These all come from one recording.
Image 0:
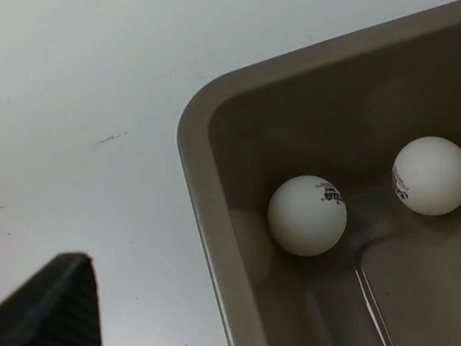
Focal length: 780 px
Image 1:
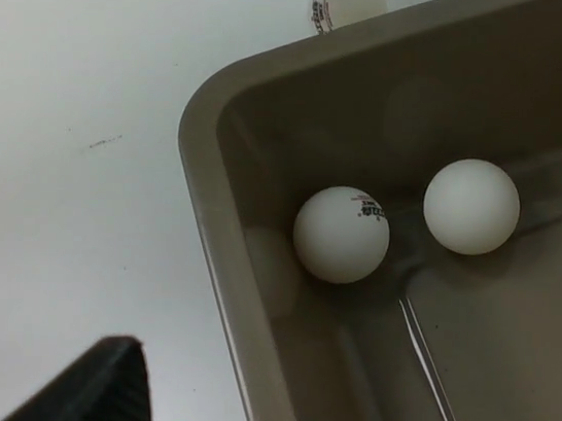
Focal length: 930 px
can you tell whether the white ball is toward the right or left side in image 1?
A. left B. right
B
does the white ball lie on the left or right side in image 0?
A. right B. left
A
